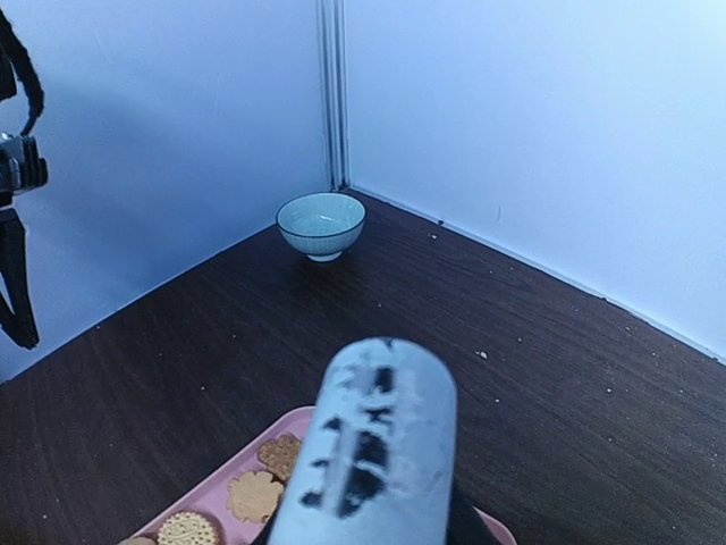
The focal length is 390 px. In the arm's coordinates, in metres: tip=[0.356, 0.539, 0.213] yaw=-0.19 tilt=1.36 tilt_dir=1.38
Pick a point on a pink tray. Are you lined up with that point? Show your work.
Pink tray: pixel (205, 499)
Spot straight below the gripper: below the picture
Gap right in the picture ≈ -0.133 m
Gap up in the picture ≈ 0.053 m
Picture right, in the arm's axes = (cos(yaw), sin(yaw)) = (cos(-0.19), sin(-0.19)) = (0.982, -0.189)
Picture up, in the arm's axes = (-sin(yaw), cos(yaw)) = (0.189, 0.982)
Move = gap right · picture right + gap up · picture up = -0.133 · (0.982, -0.189) + 0.053 · (0.189, 0.982) = (-0.121, 0.077) m
Goal = tip + move = (0.356, 0.539) + (-0.121, 0.077) = (0.235, 0.616) m
Distance to move = √((-0.121)² + 0.077²) = 0.143 m
Lined up (within 0.02 m)? 0.143 ≥ 0.02, so no
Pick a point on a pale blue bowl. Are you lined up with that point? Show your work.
Pale blue bowl: pixel (319, 224)
Spot straight below the gripper: below the picture
Gap right in the picture ≈ -0.070 m
Gap up in the picture ≈ 0.405 m
Picture right, in the arm's axes = (cos(yaw), sin(yaw)) = (cos(-0.19), sin(-0.19)) = (0.982, -0.189)
Picture up, in the arm's axes = (-sin(yaw), cos(yaw)) = (0.189, 0.982)
Move = gap right · picture right + gap up · picture up = -0.070 · (0.982, -0.189) + 0.405 · (0.189, 0.982) = (0.008, 0.411) m
Goal = tip + move = (0.356, 0.539) + (0.008, 0.411) = (0.364, 0.950) m
Distance to move = √(0.008² + 0.411²) = 0.411 m
Lined up (within 0.02 m)? 0.411 ≥ 0.02, so no
